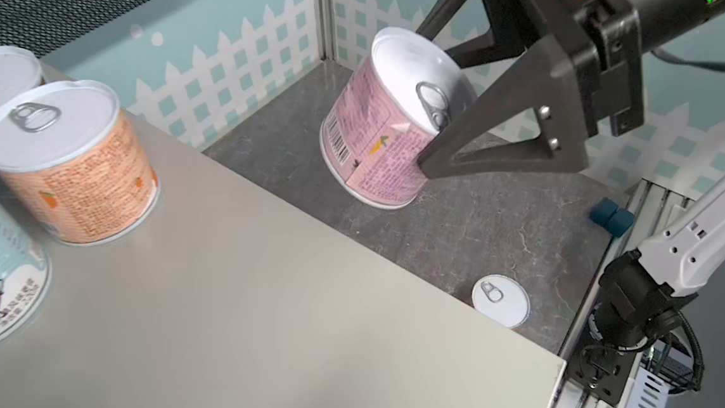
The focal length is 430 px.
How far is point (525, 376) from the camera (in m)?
0.213
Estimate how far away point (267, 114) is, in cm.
90.0
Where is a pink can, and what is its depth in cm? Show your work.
Location: (410, 90)
Edges: (350, 192), (438, 47)
Size in pixels = sqrt((438 - 350)**2 + (192 - 47)**2) = 170 px
Physical size ~ 9.5 cm
Depth = focal length * physical size / size in pixels = 430 * 9.5 / 170 = 24.0 cm
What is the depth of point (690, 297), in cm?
48.2
